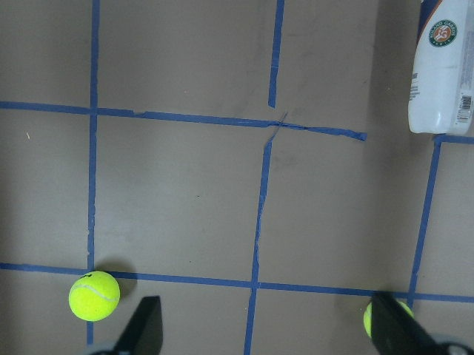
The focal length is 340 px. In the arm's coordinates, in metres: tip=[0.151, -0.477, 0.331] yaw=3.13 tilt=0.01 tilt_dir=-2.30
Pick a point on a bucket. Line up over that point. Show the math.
Bucket: pixel (444, 73)
Going straight down, the gripper lands at: (247, 197)
Offset right in the image ≈ 0.232 m
Offset up in the image ≈ 0.152 m
Image right, in the arm's axes = (cos(yaw), sin(yaw)) = (cos(3.13), sin(3.13)) = (-1.000, 0.012)
Image up, in the arm's axes = (-sin(yaw), cos(yaw)) = (-0.012, -1.000)
Move = offset right × image right + offset up × image up = 0.232 × (-1.000, 0.012) + 0.152 × (-0.012, -1.000) = (-0.234, -0.149) m
Goal = tip + move = (0.151, -0.477) + (-0.234, -0.149) = (-0.083, -0.626) m
Length of the move = √((-0.234)² + (-0.149)²) = 0.277 m
Lined up already (within 0.02 m)? 0.277 ≥ 0.02, so no
